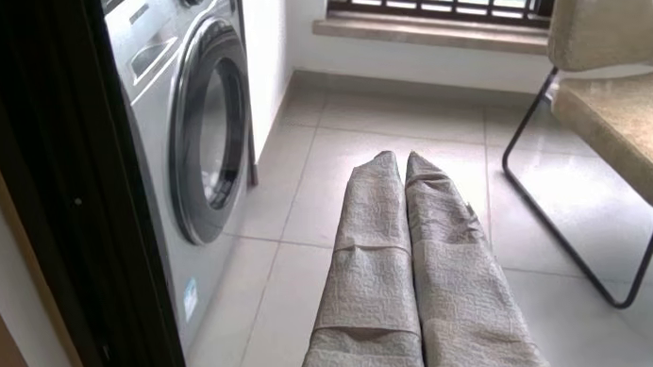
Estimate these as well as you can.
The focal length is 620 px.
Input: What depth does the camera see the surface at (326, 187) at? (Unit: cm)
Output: About 186.1 cm.
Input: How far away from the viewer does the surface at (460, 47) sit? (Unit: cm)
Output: I'd estimate 211.3 cm.
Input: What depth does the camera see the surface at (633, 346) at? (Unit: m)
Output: Close to 1.435 m.
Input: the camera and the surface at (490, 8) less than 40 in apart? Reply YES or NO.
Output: NO.
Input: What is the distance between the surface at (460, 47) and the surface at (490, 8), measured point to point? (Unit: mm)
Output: Roughly 183 mm.
